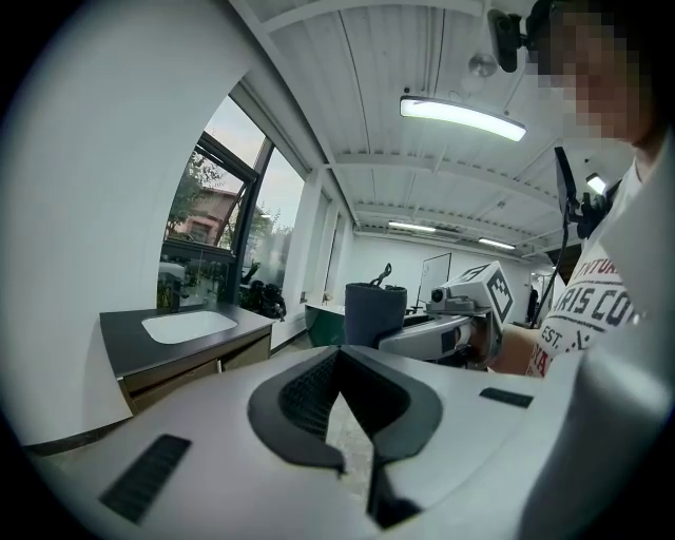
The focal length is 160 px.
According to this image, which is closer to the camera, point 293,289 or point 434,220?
point 293,289

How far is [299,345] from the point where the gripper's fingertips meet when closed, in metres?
2.394

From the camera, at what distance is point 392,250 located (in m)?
4.042

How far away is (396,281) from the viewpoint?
13.228 ft

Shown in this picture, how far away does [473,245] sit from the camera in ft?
11.289

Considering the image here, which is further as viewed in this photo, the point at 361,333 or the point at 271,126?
the point at 271,126

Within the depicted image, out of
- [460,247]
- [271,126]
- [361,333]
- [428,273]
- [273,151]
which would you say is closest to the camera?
[361,333]

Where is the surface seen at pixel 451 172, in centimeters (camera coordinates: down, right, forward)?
(-132.1, 158.3, 172.9)

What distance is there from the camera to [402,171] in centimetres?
228.4

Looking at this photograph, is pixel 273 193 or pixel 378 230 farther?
pixel 378 230

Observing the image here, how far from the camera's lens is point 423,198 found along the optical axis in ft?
9.595

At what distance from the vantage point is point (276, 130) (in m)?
1.397

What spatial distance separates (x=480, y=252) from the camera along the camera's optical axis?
11.032 ft

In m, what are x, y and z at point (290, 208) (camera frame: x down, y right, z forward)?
(-0.936, -0.733, 2.365)

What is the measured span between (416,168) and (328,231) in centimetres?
191.3

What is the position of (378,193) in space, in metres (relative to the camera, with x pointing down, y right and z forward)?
(-1.604, 0.878, 3.200)

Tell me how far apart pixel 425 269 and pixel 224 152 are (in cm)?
371.4

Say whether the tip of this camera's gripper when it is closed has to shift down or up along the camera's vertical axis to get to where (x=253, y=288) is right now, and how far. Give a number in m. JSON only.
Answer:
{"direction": "down", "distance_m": 0.216}

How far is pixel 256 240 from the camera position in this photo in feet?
6.019

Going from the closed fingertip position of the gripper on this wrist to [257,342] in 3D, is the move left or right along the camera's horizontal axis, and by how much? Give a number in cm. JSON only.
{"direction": "left", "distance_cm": 46.3}

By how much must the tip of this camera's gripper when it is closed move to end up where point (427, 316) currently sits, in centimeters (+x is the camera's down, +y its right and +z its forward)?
(1.0, 10.8, 7.4)

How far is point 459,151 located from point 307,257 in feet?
8.895

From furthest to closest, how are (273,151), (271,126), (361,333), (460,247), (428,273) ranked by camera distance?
(460,247), (428,273), (273,151), (271,126), (361,333)

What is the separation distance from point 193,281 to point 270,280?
117.4 cm

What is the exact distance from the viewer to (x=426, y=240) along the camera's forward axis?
3.819 m

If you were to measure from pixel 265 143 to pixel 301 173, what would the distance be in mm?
691

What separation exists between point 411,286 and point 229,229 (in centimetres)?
395.3
